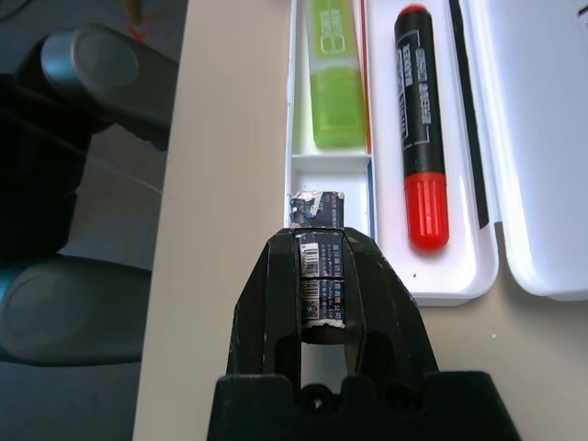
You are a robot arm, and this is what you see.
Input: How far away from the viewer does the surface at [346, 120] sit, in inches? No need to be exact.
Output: about 6 inches
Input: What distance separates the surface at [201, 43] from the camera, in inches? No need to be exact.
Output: about 8 inches
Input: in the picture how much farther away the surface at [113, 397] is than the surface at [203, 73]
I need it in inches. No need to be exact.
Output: about 26 inches
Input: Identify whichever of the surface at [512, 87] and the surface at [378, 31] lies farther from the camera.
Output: the surface at [378, 31]
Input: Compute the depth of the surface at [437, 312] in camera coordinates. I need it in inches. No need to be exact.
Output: about 6 inches
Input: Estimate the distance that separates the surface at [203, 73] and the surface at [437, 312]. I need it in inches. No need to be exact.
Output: about 6 inches
